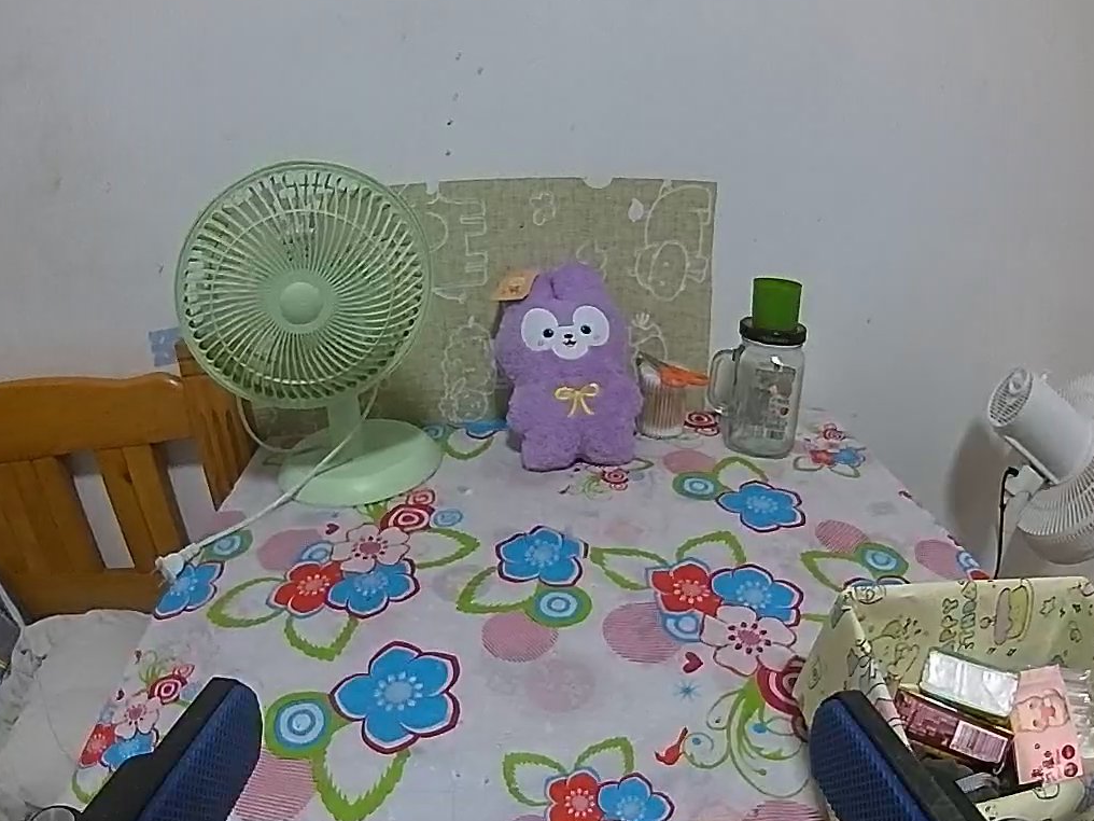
Cutting the print down the middle and keeping only the right piece, would you still have most of the green fan?
=> no
A mislabeled point sits on the green fan although it was supposed to mark the green lid. Is the mistake an offset to the left or right?
=> left
What sign is the green lid's horizontal offset from centre if rightward counts as positive, negative or positive?
=> positive
